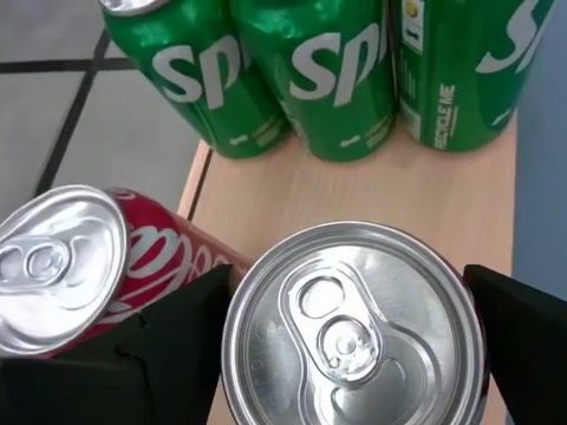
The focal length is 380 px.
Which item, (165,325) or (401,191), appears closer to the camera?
(165,325)

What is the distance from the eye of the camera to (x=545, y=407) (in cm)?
7.0

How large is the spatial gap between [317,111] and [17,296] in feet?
0.446

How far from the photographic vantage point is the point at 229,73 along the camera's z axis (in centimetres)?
18.5

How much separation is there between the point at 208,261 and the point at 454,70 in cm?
12.6

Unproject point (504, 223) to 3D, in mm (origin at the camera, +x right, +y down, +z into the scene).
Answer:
(120, 6, 196)

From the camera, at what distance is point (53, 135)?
1.711 meters

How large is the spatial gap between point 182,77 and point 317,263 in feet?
0.427

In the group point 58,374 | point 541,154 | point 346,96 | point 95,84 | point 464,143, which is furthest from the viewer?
point 95,84

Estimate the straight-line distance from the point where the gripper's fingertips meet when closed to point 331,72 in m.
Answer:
0.093

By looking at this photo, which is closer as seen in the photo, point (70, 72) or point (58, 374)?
point (58, 374)

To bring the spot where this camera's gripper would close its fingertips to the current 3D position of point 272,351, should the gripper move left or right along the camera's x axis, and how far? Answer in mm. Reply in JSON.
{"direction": "left", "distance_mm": 22}

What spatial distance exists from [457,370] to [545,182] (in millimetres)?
219

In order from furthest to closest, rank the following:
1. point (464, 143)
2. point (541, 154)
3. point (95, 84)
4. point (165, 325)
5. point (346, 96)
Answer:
point (95, 84), point (541, 154), point (464, 143), point (346, 96), point (165, 325)

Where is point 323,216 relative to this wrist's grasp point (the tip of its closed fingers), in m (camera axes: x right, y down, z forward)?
(0.005, -0.017, 0.122)

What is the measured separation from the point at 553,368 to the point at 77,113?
1.941 m

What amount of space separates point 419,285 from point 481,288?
0.023 metres

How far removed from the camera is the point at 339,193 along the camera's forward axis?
23.3 centimetres

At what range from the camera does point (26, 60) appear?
78.12 inches

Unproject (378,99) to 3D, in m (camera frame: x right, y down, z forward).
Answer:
(0.048, -0.057, 0.190)

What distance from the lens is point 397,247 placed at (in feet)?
0.277

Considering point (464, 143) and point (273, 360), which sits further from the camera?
point (464, 143)

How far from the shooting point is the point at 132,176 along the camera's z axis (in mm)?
1472

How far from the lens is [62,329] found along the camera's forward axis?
10.9 cm

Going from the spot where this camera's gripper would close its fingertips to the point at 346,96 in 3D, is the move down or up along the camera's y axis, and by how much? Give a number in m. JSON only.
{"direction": "up", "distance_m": 0.073}

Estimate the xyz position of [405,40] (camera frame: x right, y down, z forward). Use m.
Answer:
(0.052, -0.072, 0.157)

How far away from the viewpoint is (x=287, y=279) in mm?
87
